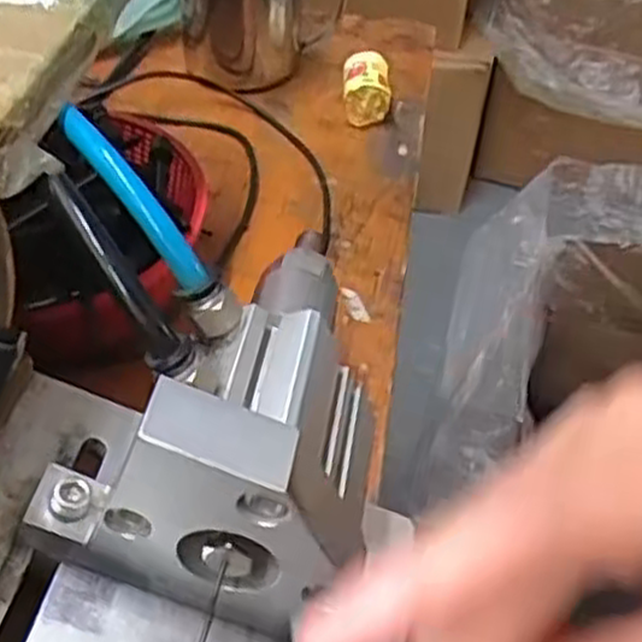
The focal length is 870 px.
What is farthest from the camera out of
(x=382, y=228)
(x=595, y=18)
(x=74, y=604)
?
(x=595, y=18)

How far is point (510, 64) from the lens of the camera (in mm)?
1432

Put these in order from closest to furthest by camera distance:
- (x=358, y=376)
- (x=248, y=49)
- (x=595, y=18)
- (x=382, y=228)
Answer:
(x=358, y=376)
(x=382, y=228)
(x=248, y=49)
(x=595, y=18)

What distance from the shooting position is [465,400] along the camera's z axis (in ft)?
2.445

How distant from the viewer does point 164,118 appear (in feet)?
1.556

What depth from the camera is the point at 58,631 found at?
0.743 ft

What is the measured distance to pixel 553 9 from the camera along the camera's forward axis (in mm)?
1387

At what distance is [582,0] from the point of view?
1381 mm

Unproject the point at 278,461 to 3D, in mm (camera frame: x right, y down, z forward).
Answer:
(-10, 33, 206)

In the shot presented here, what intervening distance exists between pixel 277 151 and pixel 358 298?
0.113 m

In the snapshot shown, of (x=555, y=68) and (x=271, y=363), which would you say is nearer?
(x=271, y=363)

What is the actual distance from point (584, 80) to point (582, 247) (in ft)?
2.320

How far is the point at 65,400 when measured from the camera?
27.4 centimetres

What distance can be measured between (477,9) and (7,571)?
134.0 cm

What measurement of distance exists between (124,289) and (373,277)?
0.202m

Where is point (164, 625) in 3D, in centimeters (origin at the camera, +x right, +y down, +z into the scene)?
(-4.3, 8.5, 24.0)

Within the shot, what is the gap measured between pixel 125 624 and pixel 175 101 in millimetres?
323

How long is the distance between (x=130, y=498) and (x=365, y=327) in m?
0.181

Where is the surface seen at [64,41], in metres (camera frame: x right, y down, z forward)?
(-0.074, -0.081, 0.246)

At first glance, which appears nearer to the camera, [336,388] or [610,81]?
[336,388]

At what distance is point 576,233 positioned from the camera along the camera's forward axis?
92.3 centimetres

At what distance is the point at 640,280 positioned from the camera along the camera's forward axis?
89.4 cm
